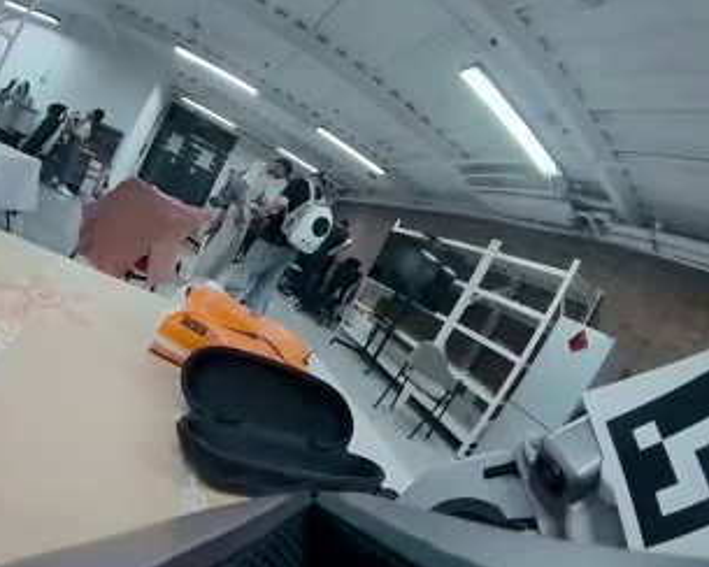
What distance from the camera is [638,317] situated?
2.852m

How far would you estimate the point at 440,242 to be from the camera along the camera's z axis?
14.659 feet

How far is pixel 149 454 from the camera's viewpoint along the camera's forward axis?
0.616 ft

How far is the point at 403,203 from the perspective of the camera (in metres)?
5.536

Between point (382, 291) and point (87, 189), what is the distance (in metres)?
4.855

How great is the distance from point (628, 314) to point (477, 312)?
64.73 inches

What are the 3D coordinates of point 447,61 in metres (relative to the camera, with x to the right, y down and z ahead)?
(0.840, -1.947, 2.851)

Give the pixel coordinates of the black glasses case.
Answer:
(263, 421)

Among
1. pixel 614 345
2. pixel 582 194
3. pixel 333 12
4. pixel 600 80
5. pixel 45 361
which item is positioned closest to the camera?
pixel 45 361

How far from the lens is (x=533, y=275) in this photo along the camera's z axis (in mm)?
3566

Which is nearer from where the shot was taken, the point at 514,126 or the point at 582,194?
the point at 514,126

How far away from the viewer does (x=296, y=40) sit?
326.7 cm

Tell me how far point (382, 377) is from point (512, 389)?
5.603 ft

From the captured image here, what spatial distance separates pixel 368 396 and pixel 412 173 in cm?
337.0

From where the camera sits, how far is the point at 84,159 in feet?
14.384

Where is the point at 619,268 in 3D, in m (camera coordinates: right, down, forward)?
(2.651, -0.199, 3.162)

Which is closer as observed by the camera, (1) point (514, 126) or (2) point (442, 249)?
(1) point (514, 126)

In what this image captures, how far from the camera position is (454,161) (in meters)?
4.397
